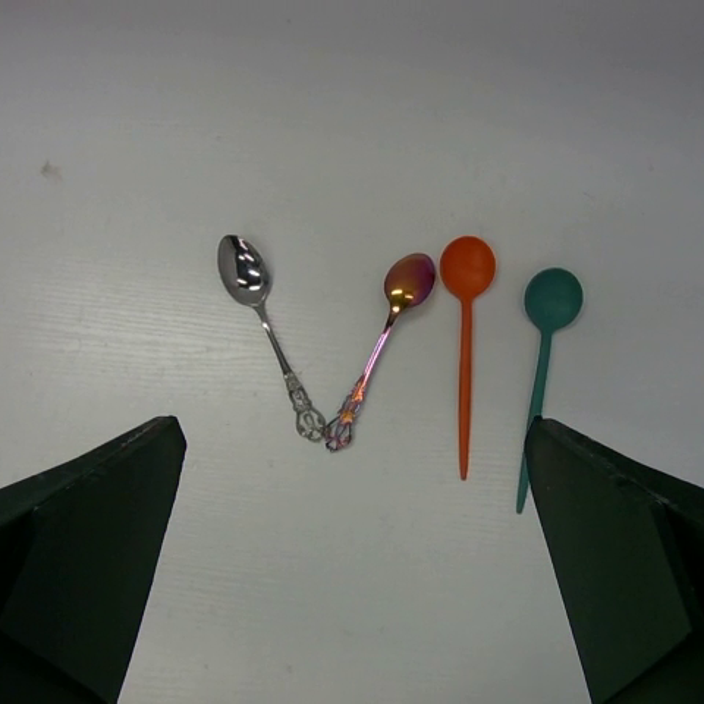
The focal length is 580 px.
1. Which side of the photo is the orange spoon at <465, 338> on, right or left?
right
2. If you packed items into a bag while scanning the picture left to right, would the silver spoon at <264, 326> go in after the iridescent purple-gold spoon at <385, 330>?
no
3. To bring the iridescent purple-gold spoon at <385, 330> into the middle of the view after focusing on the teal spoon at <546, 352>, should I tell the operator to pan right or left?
left
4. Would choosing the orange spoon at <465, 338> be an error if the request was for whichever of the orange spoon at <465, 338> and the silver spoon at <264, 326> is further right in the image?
no
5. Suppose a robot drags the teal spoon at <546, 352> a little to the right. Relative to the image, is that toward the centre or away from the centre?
away from the centre
